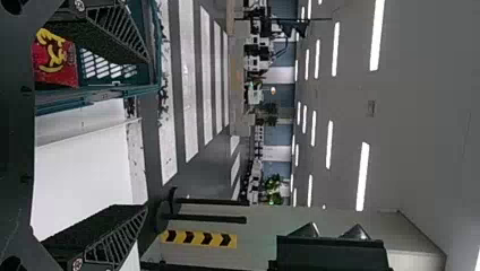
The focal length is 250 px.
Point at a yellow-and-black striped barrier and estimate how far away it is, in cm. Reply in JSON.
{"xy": [180, 237], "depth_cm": 248.4}
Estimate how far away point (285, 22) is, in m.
5.827
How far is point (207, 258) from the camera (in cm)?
249.8
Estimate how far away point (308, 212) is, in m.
2.940
